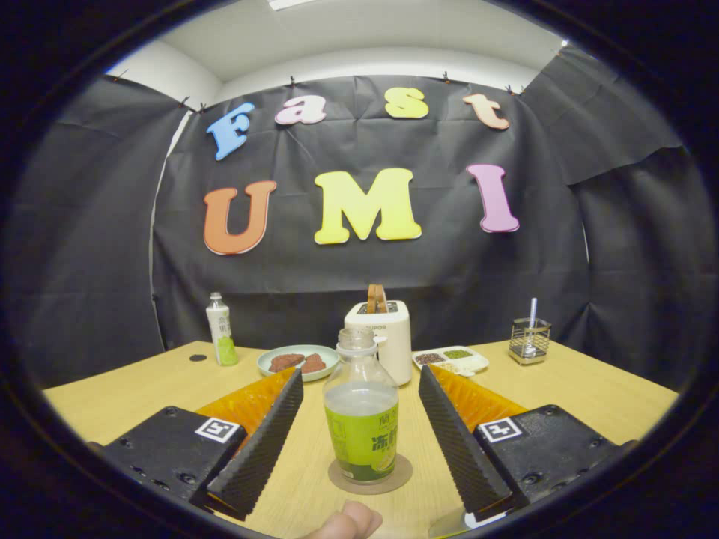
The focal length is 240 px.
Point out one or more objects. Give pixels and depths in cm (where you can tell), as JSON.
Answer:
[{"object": "bottle", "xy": [362, 408], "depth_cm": 15.7}, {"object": "plate", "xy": [324, 355], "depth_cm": 56.5}, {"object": "coaster", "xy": [371, 487]}]

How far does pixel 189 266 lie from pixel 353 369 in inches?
33.05

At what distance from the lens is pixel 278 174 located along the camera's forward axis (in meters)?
0.762

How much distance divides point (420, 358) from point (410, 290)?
24.4cm

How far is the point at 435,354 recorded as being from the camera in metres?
0.534

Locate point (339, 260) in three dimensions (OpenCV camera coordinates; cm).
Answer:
(-5.9, -3.2, 71.6)

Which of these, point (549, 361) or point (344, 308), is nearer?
point (549, 361)

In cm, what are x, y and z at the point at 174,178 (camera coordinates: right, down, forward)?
(-81.6, -46.3, 74.0)

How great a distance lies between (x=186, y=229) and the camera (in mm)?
740

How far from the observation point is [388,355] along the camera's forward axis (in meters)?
0.387

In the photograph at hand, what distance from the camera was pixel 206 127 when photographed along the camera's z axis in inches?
31.10

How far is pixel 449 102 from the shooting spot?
0.755 meters

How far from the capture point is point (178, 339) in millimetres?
727

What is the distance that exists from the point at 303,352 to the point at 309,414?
0.283 meters

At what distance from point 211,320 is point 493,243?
0.845 metres

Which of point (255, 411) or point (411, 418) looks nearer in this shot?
point (255, 411)

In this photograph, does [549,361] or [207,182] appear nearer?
[549,361]

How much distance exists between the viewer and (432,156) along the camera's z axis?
0.736 metres
